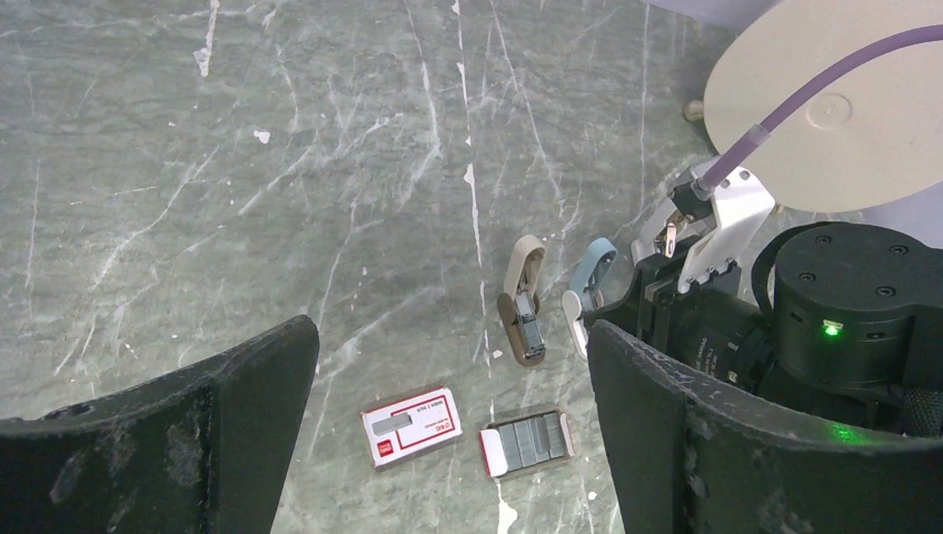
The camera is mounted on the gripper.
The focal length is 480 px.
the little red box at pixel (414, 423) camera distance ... 34.7 cm
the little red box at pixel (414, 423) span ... 6.6 cm
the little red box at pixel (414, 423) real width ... 3.8 cm
